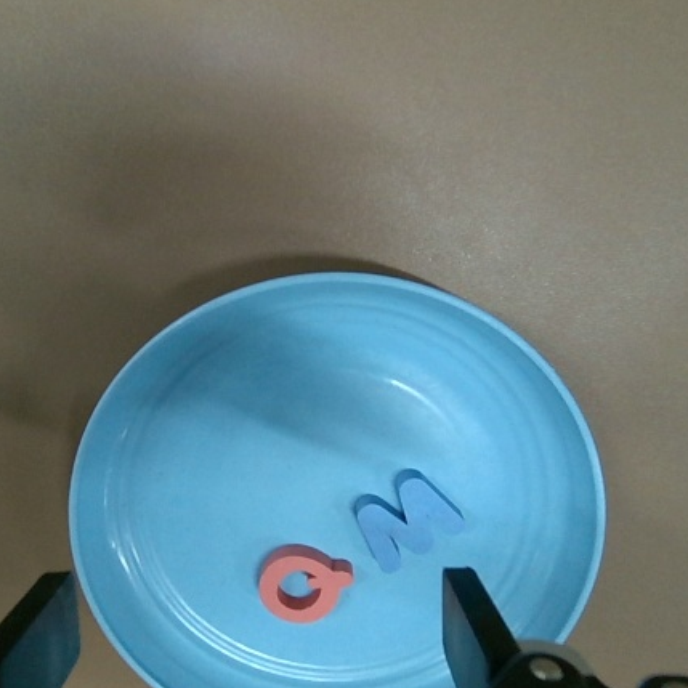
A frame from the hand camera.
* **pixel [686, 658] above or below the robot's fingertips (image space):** Below.
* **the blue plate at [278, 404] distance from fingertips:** 8.1 centimetres.
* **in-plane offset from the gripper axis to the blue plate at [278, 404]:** Right by 0.3 centimetres, up by 3.1 centimetres.
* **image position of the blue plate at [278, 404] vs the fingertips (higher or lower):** Higher.
